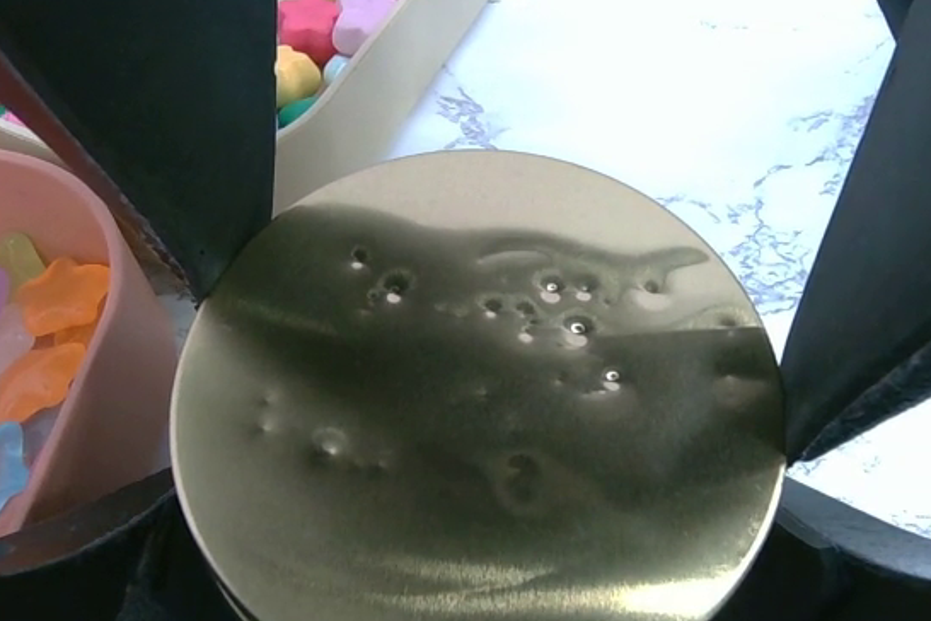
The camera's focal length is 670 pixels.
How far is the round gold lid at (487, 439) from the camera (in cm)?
8.5
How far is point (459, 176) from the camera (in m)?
0.104
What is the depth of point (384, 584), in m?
0.075
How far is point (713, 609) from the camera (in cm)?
7.4
